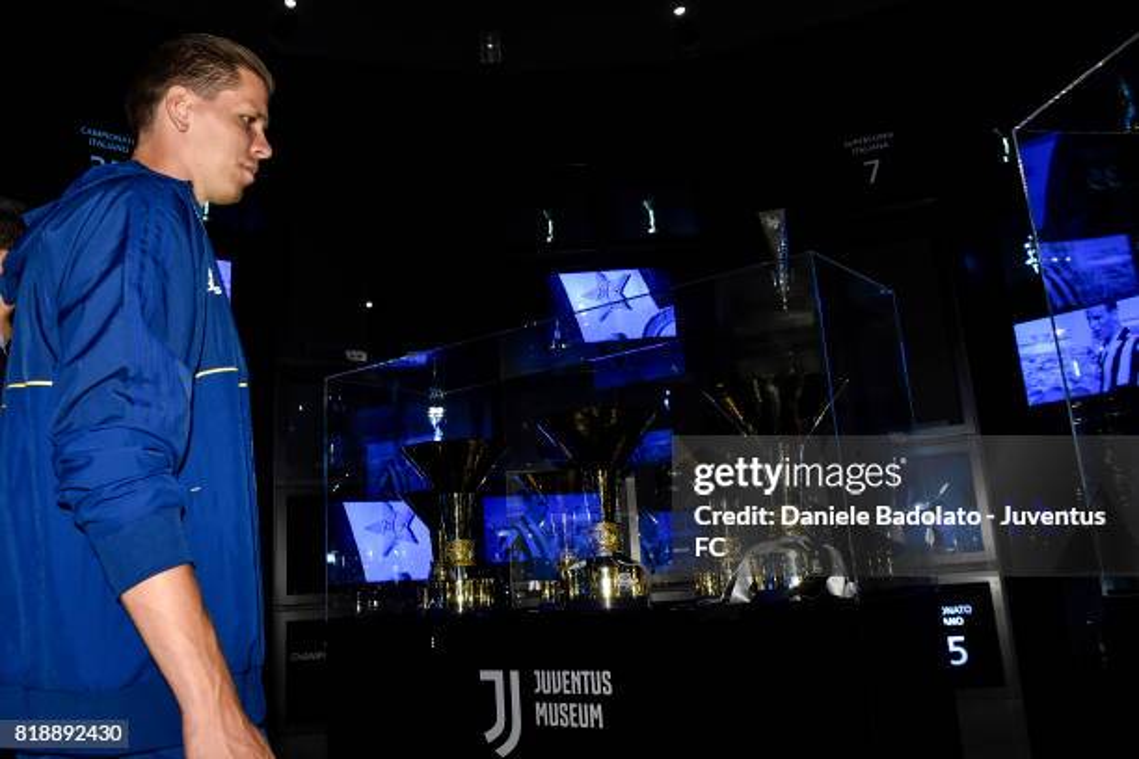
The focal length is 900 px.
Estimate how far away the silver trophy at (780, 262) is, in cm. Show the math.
Endpoints: (765, 210), (785, 309)
Real span ≈ 21.5 cm
Span in the image = √((785 − 765)² + (309 − 210)²) = 101 px
Depth = focal length × real span ÷ span in the image = 900 × 21.5 ÷ 101 = 191.6 cm
